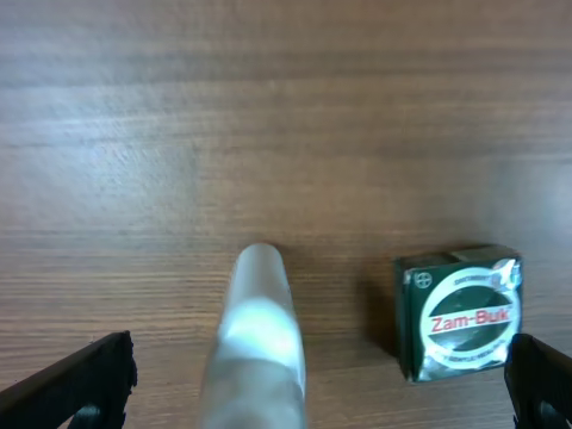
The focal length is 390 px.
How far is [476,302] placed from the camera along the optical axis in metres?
0.19

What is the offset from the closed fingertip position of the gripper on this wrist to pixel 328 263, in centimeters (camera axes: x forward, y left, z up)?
(12.1, -1.6, 0.6)

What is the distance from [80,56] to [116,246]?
0.316ft

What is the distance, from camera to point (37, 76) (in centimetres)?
20.2

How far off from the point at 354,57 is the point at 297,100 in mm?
38

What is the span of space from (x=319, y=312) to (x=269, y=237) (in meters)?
0.05

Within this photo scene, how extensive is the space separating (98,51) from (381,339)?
21.5 centimetres

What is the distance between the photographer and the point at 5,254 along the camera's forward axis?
0.21 m

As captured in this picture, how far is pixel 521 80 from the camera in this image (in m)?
0.21

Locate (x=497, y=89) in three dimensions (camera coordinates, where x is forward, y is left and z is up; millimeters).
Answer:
(207, -119, 70)

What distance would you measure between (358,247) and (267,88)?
9.8cm

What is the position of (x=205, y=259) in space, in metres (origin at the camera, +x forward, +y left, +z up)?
(0.214, 0.043, -0.024)

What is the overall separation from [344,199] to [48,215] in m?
0.15

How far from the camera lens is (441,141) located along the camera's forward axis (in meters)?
0.21

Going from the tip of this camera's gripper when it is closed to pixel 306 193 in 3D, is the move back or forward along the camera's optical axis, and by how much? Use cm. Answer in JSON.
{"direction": "forward", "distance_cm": 11.6}

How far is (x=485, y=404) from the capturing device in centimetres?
22.8

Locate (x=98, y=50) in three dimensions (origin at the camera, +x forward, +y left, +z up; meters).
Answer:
(0.201, 0.093, 0.082)

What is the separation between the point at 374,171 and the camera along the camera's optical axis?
0.691 ft

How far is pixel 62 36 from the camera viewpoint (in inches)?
7.87

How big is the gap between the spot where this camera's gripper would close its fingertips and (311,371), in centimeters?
14.0

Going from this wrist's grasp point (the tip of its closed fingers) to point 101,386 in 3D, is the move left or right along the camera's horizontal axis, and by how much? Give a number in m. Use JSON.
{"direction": "left", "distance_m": 0.047}

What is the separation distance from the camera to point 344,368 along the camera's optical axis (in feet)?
0.73
